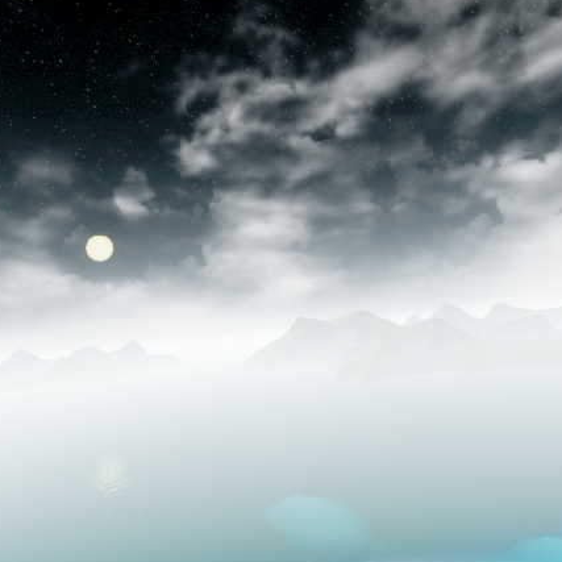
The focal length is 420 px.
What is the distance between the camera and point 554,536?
250 ft

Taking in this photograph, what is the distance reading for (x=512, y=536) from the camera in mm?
83166

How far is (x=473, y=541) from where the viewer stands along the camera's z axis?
82.6 meters

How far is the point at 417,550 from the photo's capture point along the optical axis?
8307 cm

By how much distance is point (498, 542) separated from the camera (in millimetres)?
81450
